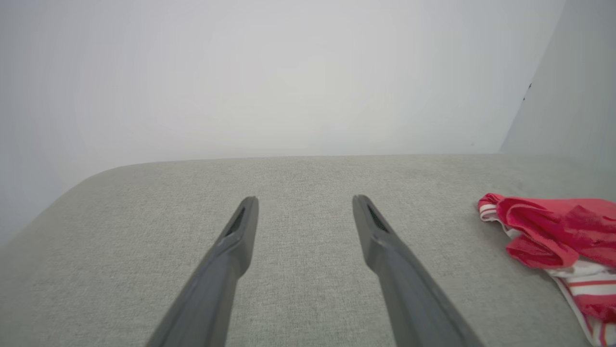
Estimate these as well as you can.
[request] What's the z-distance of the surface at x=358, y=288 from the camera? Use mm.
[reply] 208 mm or so.
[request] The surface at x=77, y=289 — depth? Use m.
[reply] The surface at x=77, y=289 sits about 0.210 m away.
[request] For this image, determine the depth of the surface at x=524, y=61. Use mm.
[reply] Roughly 593 mm.
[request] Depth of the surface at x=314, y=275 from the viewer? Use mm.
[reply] 218 mm.
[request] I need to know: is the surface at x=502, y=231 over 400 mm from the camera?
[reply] nope
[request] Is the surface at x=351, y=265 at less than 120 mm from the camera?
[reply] nope
